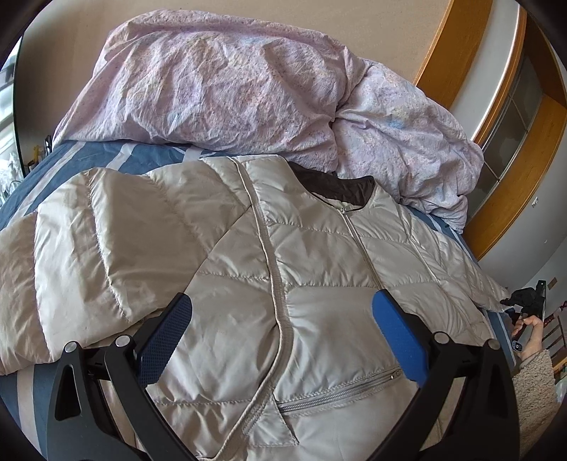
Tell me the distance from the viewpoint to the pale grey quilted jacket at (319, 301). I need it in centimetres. 17.9
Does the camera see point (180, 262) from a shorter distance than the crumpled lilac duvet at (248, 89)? Yes
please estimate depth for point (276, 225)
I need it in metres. 0.250
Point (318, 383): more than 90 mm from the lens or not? Yes
